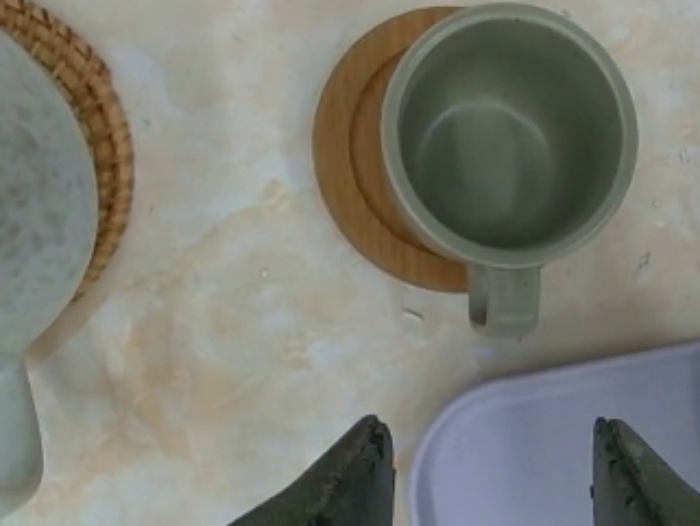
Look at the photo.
| range delta pixel <164, 86> minus pixel <570, 44> | 6 cm |
| pixel <474, 271> depth | 24 cm |
| pixel <629, 75> to pixel <3, 317> depth separation | 7 cm |
| estimated depth of pixel <332, 385> | 27 cm |
| pixel <550, 365> depth estimate | 27 cm |
| pixel <3, 317> distance from pixel <332, 385> | 10 cm |
| pixel <550, 365> to pixel <474, 271> dist | 5 cm |
